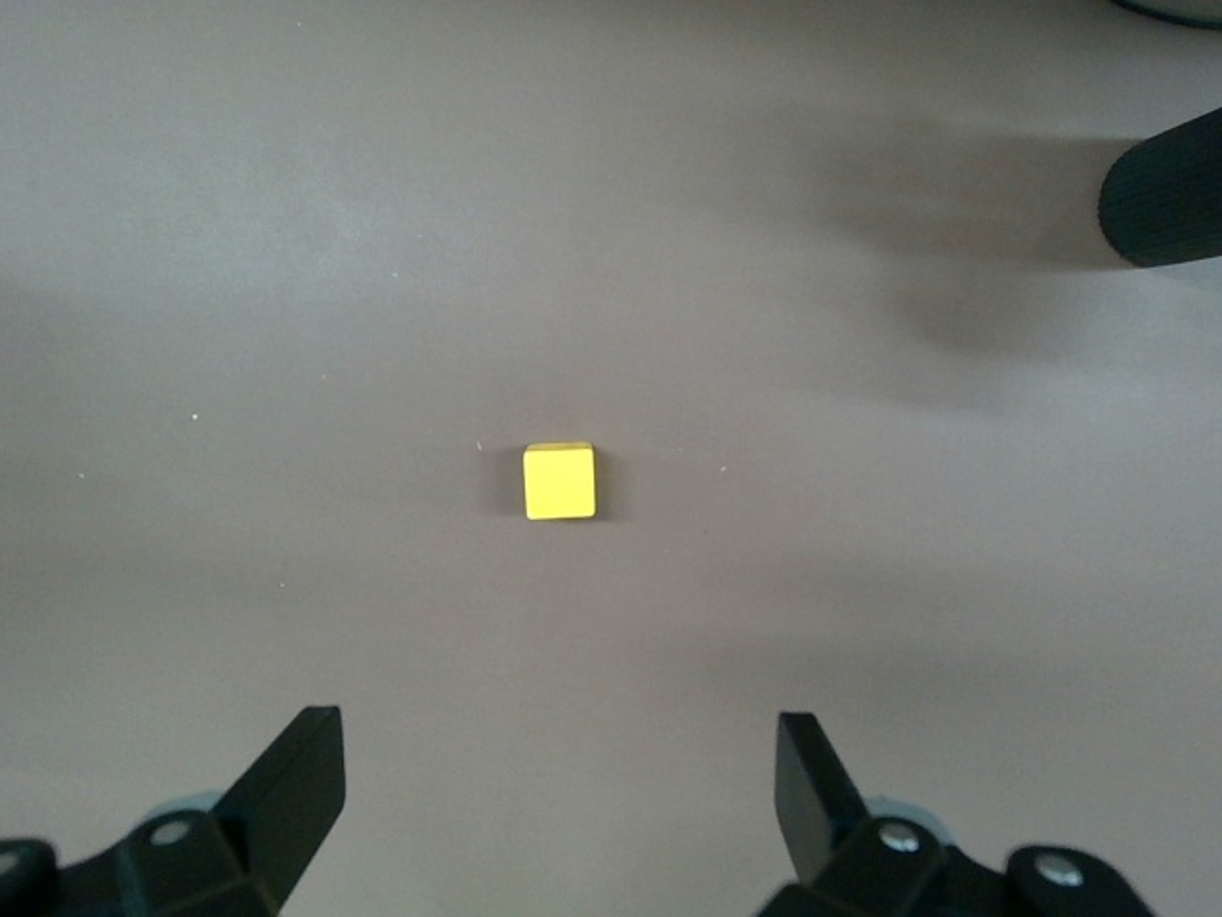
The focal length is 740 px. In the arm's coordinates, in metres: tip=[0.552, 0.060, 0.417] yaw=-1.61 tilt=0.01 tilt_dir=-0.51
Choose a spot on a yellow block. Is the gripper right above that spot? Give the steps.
Yellow block: at (560, 484)
Spot straight below the gripper: (592, 491)
Error right in the image ≈ -0.023 m
Error up in the image ≈ 0.006 m
Image right, in the arm's axes = (cos(yaw), sin(yaw)) = (cos(-1.61), sin(-1.61)) = (-0.039, -0.999)
Image up, in the arm's axes = (-sin(yaw), cos(yaw)) = (0.999, -0.039)
Move = error right × image right + error up × image up = -0.023 × (-0.039, -0.999) + 0.006 × (0.999, -0.039) = (0.007, 0.023) m
Target = tip + move = (0.552, 0.060) + (0.007, 0.023) = (0.559, 0.083) m
Length of the move = √(0.007² + 0.023²) = 0.024 m
Lined up (within 0.02 m)? 0.024 ≥ 0.02, so no
